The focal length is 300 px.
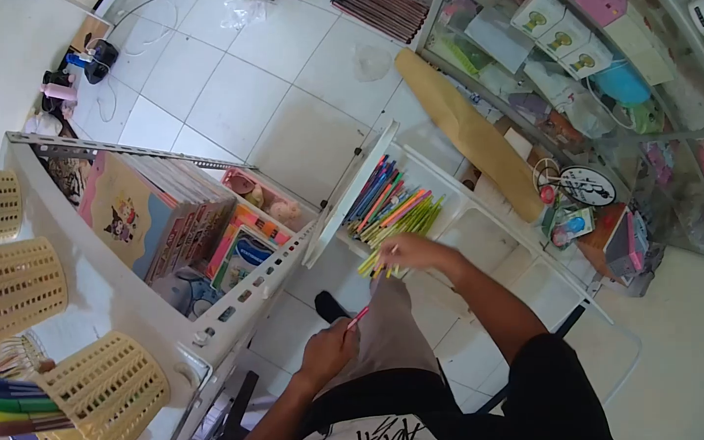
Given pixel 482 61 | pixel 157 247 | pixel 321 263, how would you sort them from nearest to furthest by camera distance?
pixel 157 247 → pixel 482 61 → pixel 321 263

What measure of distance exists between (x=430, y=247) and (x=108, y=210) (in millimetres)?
587

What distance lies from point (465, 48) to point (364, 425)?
3.628ft

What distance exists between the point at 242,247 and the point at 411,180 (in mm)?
477

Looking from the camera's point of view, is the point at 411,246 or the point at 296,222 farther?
the point at 296,222

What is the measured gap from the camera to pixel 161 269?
0.45 m

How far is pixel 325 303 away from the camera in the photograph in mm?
1289

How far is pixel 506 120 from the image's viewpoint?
3.739ft

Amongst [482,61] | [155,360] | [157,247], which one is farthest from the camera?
[482,61]

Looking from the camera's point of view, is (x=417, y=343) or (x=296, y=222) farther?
(x=296, y=222)

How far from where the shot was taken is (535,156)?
1111 mm

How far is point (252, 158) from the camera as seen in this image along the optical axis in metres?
1.22

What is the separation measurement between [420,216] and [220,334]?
0.67m

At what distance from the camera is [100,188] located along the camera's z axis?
0.39m

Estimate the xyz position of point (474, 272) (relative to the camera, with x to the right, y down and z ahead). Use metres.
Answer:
(0.209, 0.092, 0.485)

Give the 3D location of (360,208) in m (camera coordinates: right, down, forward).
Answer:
(0.021, -0.030, 0.807)

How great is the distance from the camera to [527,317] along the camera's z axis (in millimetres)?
411

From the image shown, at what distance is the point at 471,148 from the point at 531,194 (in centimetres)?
34.3

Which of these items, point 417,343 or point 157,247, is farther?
point 417,343

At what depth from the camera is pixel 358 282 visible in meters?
1.45

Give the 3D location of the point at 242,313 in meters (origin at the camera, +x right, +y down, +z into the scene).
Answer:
(-0.104, 0.091, 0.267)

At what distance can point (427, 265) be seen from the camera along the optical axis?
53.8cm

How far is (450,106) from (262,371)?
1.53 meters
